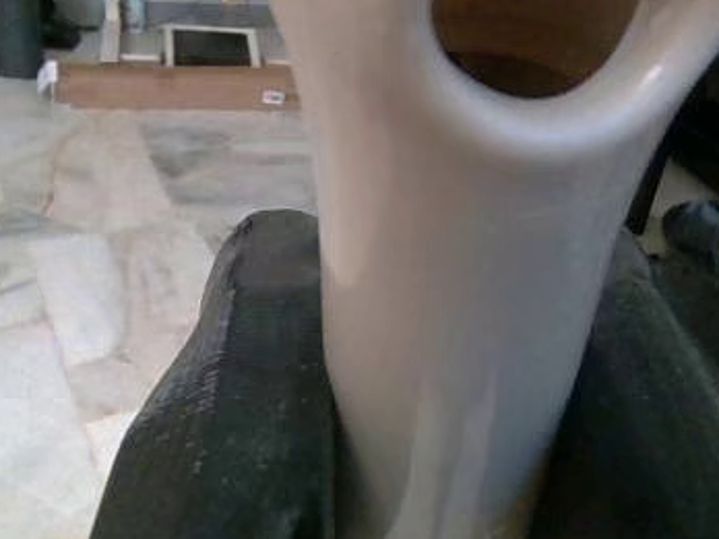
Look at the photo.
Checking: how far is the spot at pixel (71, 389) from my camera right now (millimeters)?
1216 mm.
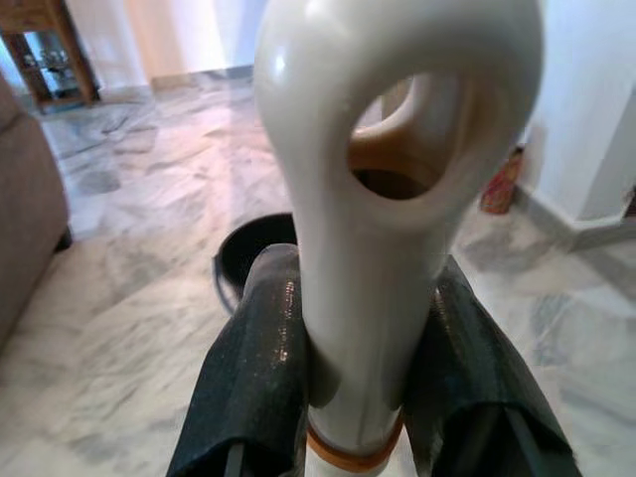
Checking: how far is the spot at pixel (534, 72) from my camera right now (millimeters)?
53 mm.
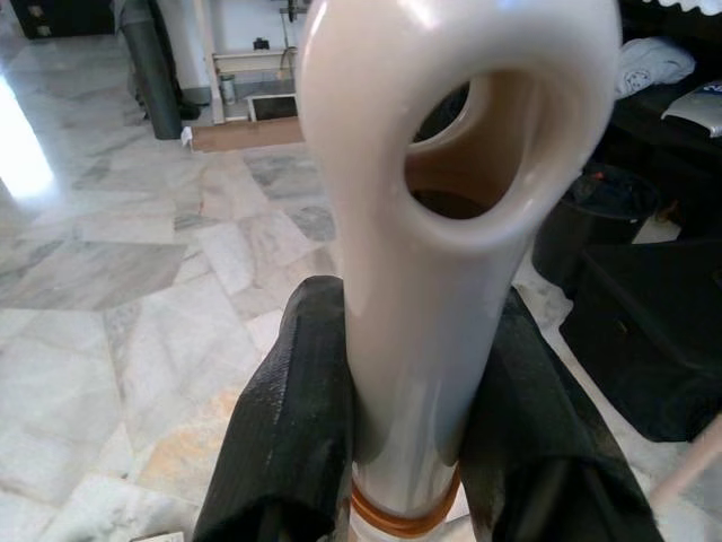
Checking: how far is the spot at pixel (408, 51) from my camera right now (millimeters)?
59 mm.
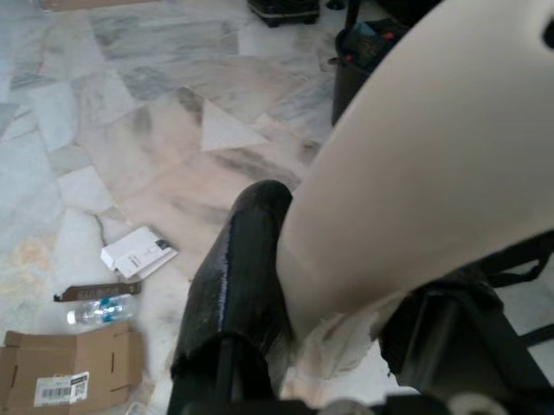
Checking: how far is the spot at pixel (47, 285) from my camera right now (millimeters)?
818 mm.
